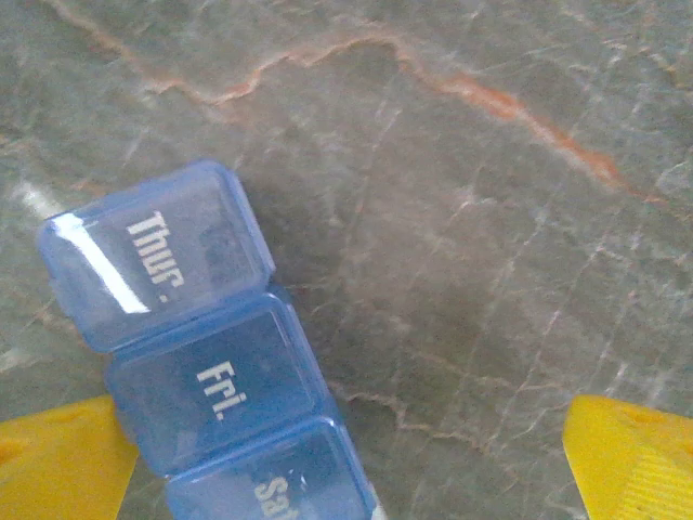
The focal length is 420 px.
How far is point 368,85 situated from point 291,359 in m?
0.068

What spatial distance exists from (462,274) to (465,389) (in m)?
0.032

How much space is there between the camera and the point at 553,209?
0.370 feet

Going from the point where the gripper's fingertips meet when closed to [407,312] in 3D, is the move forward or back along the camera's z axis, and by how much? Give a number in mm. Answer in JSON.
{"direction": "forward", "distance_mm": 18}

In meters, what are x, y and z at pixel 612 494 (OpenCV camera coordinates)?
(0.049, 0.044, 0.078)

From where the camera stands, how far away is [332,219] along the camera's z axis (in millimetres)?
107

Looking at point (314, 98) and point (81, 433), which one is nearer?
point (81, 433)

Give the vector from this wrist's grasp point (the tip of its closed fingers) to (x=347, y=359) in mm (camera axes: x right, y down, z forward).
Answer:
(-1, -8, 17)

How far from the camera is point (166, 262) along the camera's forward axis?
81mm

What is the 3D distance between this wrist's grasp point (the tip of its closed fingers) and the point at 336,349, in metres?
0.020

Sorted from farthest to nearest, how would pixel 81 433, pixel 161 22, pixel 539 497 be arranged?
pixel 539 497 > pixel 161 22 > pixel 81 433

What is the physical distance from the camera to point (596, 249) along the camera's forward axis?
0.115m

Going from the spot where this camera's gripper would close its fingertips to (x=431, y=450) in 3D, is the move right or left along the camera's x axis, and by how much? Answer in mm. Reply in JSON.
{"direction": "right", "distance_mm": 22}

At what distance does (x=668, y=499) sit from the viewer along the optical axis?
0.214 feet

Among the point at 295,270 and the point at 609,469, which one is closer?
the point at 609,469

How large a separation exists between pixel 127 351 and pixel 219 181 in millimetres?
38

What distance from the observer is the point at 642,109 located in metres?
0.112

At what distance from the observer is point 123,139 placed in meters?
0.099

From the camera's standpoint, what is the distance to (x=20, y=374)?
0.101 m

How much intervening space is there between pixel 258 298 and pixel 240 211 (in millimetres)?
17

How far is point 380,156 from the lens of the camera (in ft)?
0.349

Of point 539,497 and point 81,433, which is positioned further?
point 539,497

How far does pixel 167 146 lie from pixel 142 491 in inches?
3.43

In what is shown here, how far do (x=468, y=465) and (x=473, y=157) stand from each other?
0.084 m

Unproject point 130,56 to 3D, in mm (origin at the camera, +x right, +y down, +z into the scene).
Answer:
(-51, -46, 98)

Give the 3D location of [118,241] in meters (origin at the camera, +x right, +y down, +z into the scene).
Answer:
(-0.044, -0.003, 0.080)

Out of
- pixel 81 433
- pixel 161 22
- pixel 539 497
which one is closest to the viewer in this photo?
pixel 81 433
